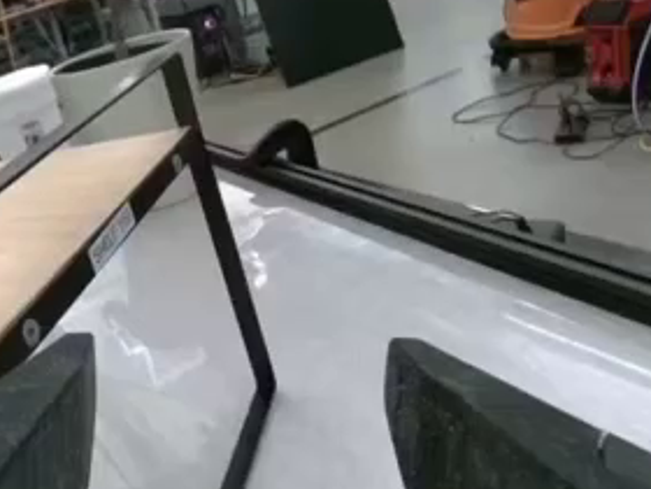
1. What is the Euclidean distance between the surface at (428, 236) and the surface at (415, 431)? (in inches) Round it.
Around 16 in.
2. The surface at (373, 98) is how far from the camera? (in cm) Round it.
Around 269 cm.
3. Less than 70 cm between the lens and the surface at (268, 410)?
Yes.
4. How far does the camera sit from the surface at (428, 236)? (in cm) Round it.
Around 50 cm.
